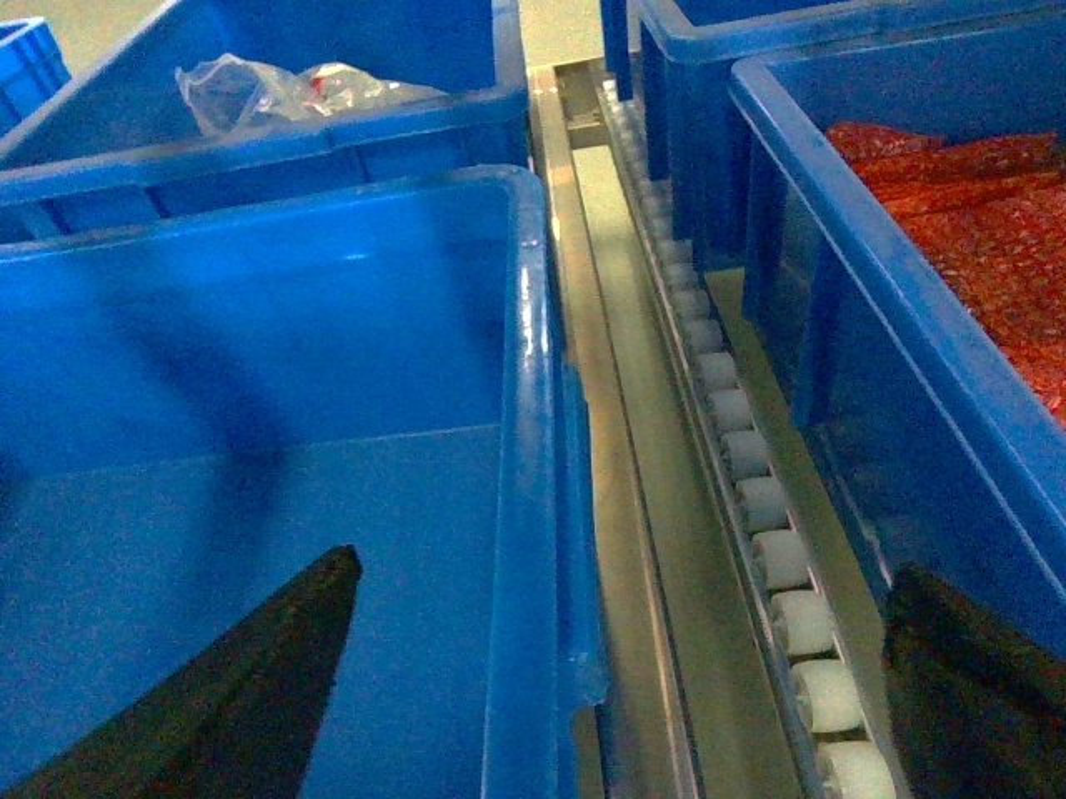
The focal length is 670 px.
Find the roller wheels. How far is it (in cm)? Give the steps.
Position in the image: (758, 500)
Opposite edges: (740, 508), (784, 500)
Span in pixels = √((784 - 740)² + (508 - 500)²) = 45 px
True span ≈ 2.5 cm
Distance = focal length × true span / span in pixels = 670 × 2.5 / 45 = 37.2 cm
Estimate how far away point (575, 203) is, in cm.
64.9
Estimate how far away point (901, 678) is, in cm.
9.2
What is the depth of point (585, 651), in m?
0.153
